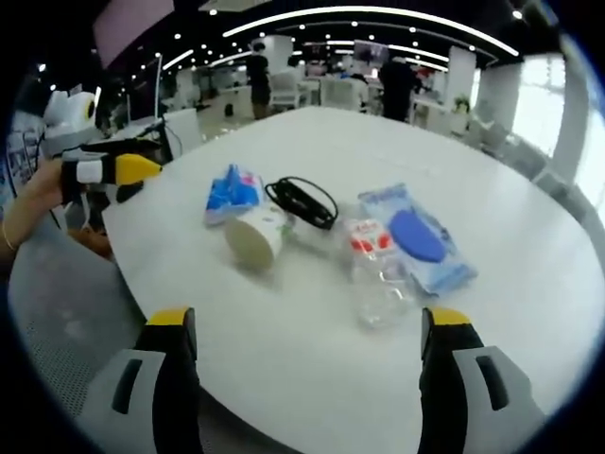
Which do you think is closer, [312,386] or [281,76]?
[312,386]

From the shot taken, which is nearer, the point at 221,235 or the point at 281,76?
the point at 221,235

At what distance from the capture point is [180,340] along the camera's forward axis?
64mm

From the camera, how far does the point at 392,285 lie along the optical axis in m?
0.220

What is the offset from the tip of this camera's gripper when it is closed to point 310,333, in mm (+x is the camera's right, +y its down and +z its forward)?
(-7, 57, 54)

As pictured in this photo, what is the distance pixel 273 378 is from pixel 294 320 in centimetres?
6.8

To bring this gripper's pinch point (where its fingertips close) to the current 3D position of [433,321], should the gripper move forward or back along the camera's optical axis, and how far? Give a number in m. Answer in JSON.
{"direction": "back", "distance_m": 0.049}

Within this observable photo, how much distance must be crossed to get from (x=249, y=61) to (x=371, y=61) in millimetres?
2079

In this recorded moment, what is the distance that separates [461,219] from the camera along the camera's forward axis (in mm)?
307

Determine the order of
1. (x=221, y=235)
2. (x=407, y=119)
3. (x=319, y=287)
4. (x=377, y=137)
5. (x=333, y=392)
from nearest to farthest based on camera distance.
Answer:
(x=333, y=392)
(x=319, y=287)
(x=221, y=235)
(x=377, y=137)
(x=407, y=119)

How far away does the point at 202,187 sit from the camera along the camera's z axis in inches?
15.33

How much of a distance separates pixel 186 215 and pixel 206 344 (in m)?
0.241

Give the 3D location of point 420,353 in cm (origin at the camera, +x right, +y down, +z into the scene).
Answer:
(11.9, 13.7, 15.3)

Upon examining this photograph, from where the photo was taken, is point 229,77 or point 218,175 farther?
point 229,77

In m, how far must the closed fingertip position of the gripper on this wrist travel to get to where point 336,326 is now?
0.081

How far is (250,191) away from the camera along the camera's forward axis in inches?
13.81

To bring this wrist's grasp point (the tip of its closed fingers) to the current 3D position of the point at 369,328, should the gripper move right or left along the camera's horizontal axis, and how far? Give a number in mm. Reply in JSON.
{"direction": "right", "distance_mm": 54}

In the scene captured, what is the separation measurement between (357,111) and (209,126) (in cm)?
324.8

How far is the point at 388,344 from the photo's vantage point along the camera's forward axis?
167 millimetres

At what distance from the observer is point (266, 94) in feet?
9.475

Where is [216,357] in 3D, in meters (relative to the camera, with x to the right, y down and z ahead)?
(-0.093, 0.137, 0.156)

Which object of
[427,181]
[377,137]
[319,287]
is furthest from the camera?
[377,137]

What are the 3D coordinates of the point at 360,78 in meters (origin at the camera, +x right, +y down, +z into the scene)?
(0.706, -1.903, 2.059)

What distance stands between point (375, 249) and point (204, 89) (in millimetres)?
5636

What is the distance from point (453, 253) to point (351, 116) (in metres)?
0.837

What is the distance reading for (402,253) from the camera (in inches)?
9.78

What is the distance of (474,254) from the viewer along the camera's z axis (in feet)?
0.800
